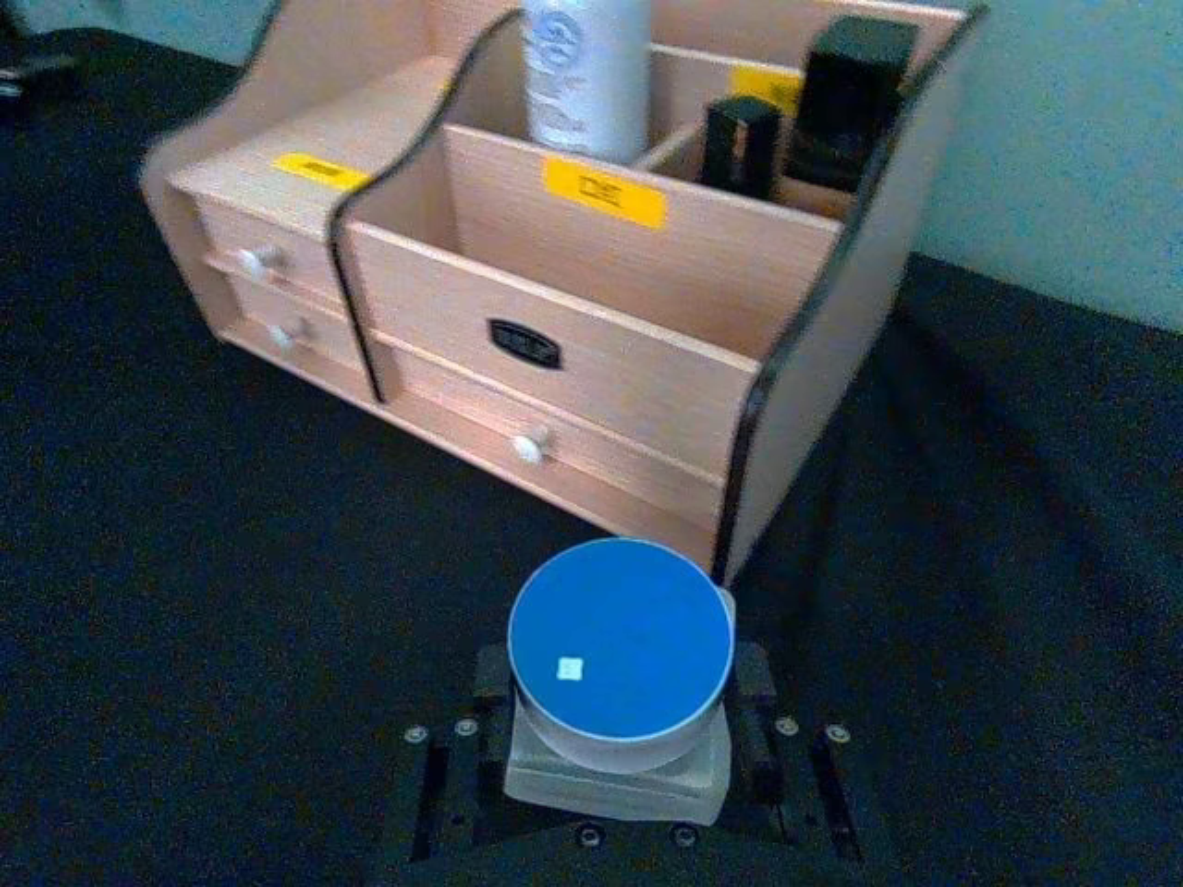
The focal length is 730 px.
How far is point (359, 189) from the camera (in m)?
0.263
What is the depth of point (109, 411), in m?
0.328
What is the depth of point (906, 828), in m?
0.198
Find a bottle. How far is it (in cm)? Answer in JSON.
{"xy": [585, 45], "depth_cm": 23.7}
